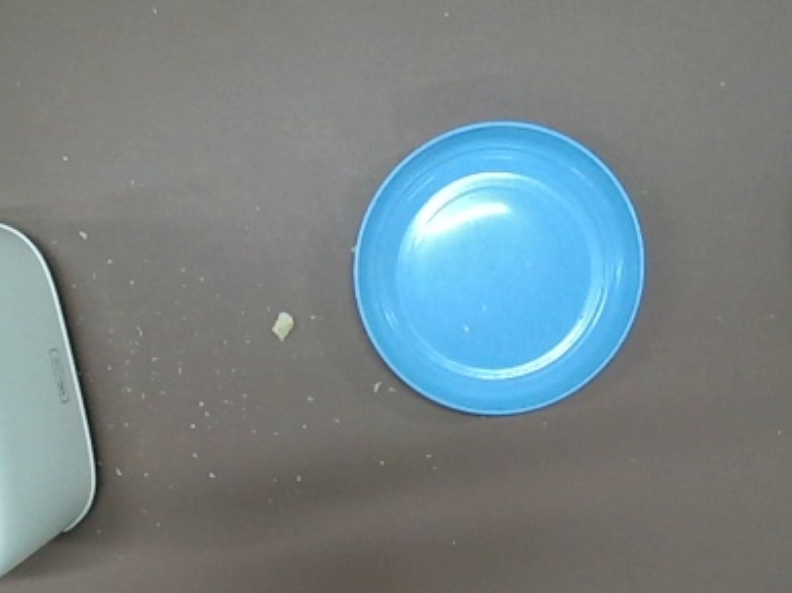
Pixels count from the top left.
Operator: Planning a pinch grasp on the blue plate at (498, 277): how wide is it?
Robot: 20 centimetres.
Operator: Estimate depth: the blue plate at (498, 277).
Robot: 55 centimetres.
